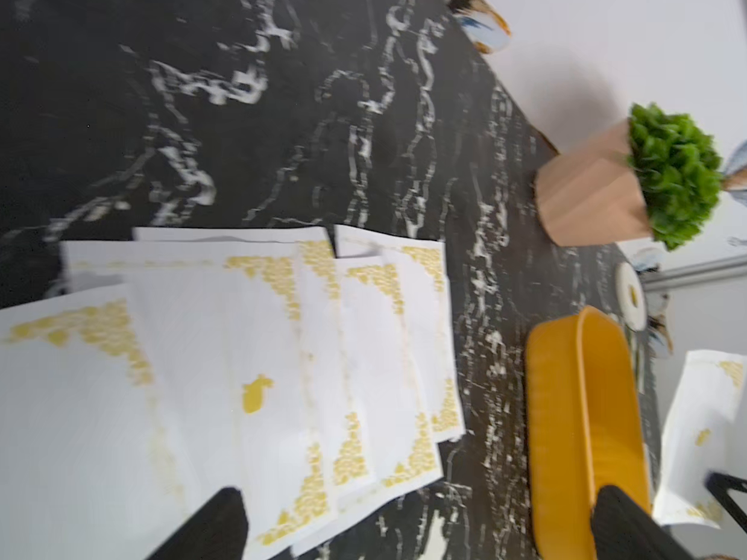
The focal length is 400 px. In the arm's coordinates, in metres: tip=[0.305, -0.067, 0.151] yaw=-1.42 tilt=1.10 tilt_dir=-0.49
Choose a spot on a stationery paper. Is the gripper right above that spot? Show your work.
Stationery paper: pixel (26, 477)
Spot straight below the gripper: (192, 472)
Gap right in the image ≈ -0.053 m
Gap up in the image ≈ 0.002 m
Image right, in the arm's axes = (cos(yaw), sin(yaw)) = (cos(-1.42), sin(-1.42)) = (0.150, -0.989)
Image up, in the arm's axes = (-sin(yaw), cos(yaw)) = (0.989, 0.150)
Move = gap right × image right + gap up × image up = -0.053 × (0.150, -0.989) + 0.002 × (0.989, 0.150) = (-0.006, 0.053) m
Target = tip + move = (0.305, -0.067) + (-0.006, 0.053) = (0.299, -0.014) m
Length of the move = √((-0.006)² + 0.053²) = 0.053 m
Lined up (within 0.02 m)? 0.053 ≥ 0.02, so no
